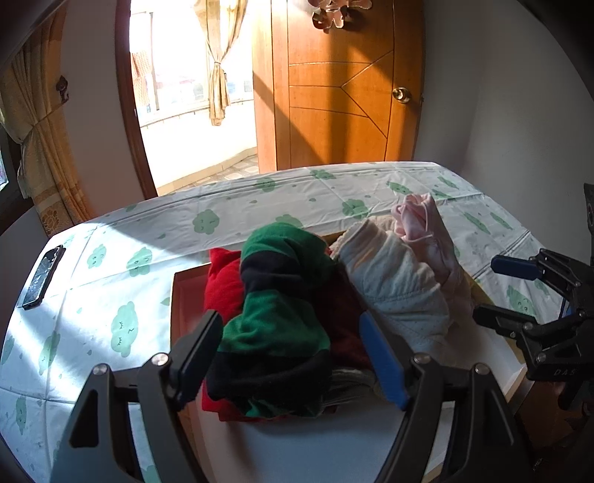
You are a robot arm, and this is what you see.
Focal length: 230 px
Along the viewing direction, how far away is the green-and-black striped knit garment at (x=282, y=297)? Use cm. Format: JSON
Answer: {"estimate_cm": 12.4}
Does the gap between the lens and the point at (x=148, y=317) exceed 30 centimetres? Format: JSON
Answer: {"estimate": false}
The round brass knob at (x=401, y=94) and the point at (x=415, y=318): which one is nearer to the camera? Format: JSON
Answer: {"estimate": "point at (x=415, y=318)"}
